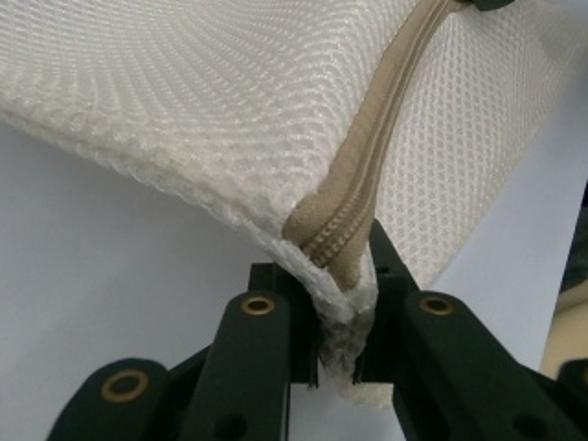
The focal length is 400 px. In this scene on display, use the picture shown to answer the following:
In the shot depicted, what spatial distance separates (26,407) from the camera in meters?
0.108

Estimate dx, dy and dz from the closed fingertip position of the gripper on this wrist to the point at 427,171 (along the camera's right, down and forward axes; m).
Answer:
(0.043, -0.025, 0.038)

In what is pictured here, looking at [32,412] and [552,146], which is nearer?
[32,412]

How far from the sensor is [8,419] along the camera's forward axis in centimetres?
10.6

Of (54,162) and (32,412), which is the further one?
(54,162)

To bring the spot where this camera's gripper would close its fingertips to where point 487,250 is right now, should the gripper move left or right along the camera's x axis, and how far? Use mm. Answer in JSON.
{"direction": "right", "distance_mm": 75}

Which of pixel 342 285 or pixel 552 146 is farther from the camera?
pixel 552 146

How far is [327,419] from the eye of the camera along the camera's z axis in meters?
0.110

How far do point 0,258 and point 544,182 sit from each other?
23.3cm

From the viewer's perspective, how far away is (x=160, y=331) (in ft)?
0.413

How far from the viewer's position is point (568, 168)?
0.209m

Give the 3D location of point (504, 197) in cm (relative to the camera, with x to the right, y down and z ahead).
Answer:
(9.8, -1.1, 18.7)

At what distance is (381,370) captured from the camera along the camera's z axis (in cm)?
7.9

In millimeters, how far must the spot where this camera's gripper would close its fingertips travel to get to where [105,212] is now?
82

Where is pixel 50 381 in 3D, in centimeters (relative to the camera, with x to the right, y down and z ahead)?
(-7.1, 4.7, 11.2)

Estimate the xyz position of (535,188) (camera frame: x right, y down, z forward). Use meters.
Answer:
(0.117, -0.016, 0.196)

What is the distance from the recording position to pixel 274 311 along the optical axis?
6.8 cm

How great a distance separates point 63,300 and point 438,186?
136 millimetres

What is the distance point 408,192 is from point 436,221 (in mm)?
15

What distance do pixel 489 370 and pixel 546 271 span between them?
0.474ft

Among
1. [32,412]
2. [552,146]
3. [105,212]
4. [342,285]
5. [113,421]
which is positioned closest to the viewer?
[113,421]

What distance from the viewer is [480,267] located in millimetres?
165

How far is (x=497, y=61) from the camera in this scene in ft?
0.626

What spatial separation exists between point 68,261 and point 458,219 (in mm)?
140

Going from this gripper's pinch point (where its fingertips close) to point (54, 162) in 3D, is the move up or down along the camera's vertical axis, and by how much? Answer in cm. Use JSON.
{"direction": "up", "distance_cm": 2.8}

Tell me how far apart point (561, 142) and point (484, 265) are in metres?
0.100

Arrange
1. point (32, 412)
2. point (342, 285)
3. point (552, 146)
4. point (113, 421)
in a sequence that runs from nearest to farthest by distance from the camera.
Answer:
point (113, 421) < point (342, 285) < point (32, 412) < point (552, 146)
